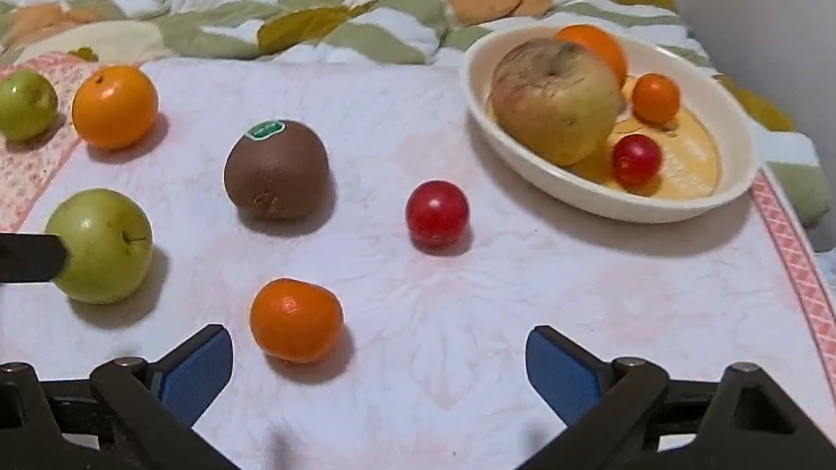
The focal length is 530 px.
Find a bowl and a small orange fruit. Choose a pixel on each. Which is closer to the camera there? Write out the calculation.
Bowl: at (719, 112), depth ~ 30.9 cm
Small orange fruit: at (295, 319), depth ~ 19.6 cm
Depths: 19.6 < 30.9
Closer to the camera: small orange fruit
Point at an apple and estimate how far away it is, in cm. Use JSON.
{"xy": [103, 230], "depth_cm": 20.9}
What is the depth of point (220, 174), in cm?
29.9
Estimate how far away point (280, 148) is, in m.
0.253
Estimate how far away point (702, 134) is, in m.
0.316
